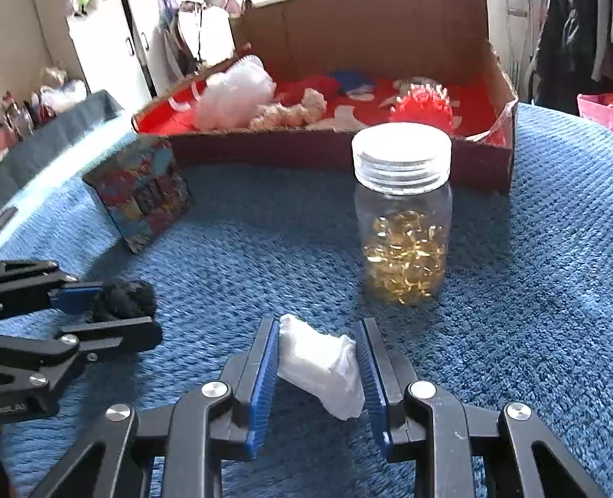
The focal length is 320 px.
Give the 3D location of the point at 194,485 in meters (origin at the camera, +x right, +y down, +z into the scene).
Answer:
(-0.022, 0.046, 0.048)

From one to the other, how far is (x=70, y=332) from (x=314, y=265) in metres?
0.136

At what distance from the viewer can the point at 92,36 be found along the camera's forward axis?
1.162 m

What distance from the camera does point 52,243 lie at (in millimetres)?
264

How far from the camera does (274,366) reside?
0.105 m

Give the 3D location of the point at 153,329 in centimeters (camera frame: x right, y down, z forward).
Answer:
(-7.6, 4.0, 14.4)

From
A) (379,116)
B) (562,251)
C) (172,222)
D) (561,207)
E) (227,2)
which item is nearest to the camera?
(562,251)

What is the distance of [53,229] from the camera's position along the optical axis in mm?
287

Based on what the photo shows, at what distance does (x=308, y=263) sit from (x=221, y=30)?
7.065 feet

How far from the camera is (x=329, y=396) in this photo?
0.365 ft

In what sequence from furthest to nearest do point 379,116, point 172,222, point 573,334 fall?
point 379,116, point 172,222, point 573,334

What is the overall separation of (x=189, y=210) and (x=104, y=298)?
4.70 inches

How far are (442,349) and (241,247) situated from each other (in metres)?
0.135

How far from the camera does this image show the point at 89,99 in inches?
45.43

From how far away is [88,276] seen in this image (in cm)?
21.6

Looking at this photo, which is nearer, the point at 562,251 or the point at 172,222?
the point at 562,251

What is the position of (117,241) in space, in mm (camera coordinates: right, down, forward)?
(-161, -6, 242)

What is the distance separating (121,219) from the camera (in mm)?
207

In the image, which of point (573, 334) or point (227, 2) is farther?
point (227, 2)

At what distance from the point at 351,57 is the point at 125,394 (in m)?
0.468

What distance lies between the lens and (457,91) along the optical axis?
1.149 ft

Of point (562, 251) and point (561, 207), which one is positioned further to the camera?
point (561, 207)

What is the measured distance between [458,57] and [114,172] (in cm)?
41.6
